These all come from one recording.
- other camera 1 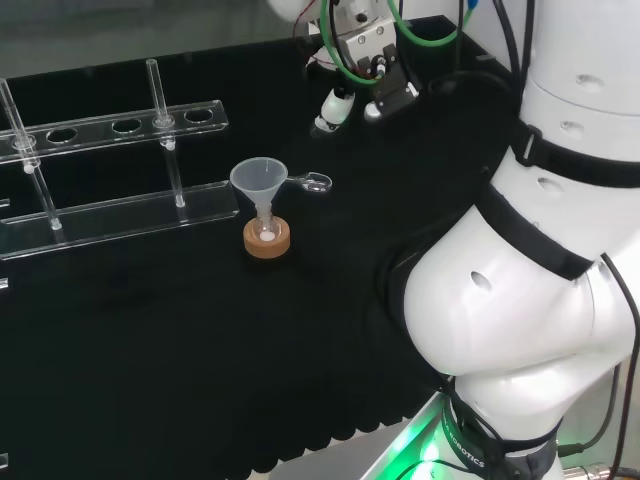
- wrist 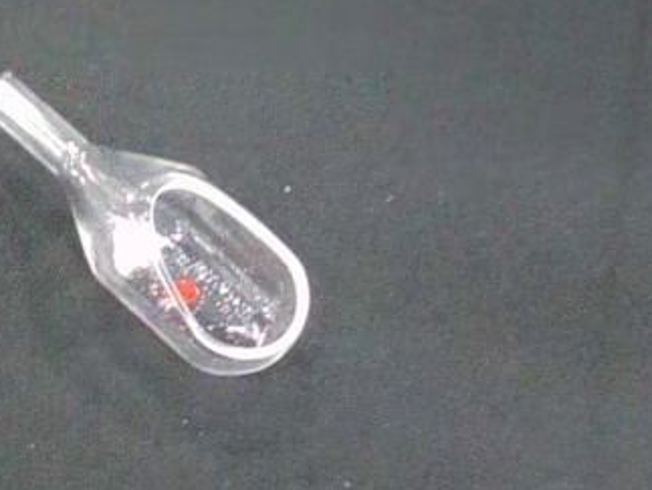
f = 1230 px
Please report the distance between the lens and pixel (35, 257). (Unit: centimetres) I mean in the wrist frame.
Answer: 31.0 cm
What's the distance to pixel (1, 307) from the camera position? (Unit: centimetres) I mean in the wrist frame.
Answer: 30.0 cm
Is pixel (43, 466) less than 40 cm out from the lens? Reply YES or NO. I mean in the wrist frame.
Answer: YES
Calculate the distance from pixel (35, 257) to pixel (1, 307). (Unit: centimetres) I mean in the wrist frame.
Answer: 1.7 cm
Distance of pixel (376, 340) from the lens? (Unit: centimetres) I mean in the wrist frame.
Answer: 31.5 cm
